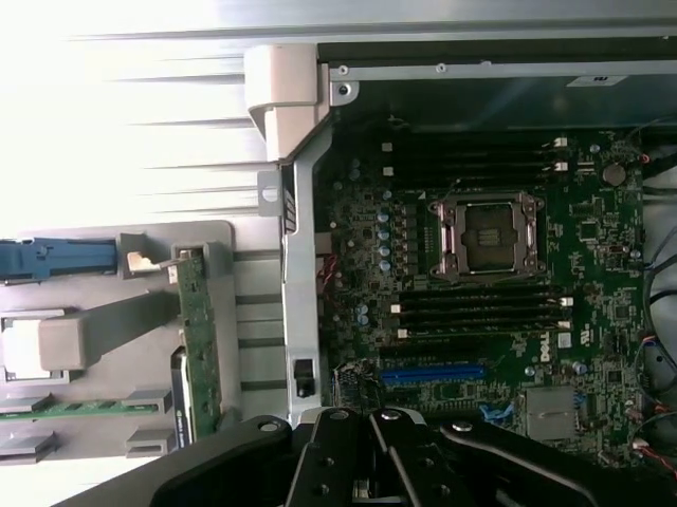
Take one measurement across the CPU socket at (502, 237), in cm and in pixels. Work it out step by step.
Actual span ≈ 8.3 cm
Opposite edges: (441, 239), (535, 236)
Span in the image = √((535 − 441)² + (239 − 236)²) = 94 px
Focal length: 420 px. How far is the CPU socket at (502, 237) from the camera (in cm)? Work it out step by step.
Depth = focal length × actual span / span in the image = 420 × 8.3 / 94 = 37.1 cm
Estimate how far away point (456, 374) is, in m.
0.362
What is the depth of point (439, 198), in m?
0.359
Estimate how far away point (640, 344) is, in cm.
35.5
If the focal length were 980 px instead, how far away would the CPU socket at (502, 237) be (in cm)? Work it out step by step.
Depth = focal length × actual span / span in the image = 980 × 8.3 / 94 = 86.5 cm
